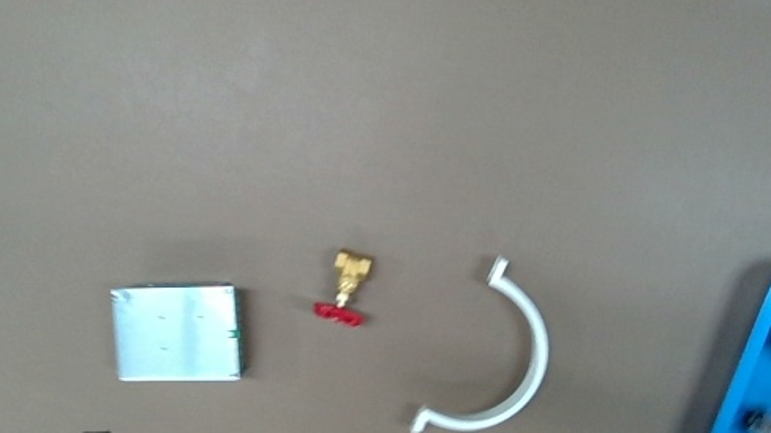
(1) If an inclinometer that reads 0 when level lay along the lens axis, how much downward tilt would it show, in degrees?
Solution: 87 deg
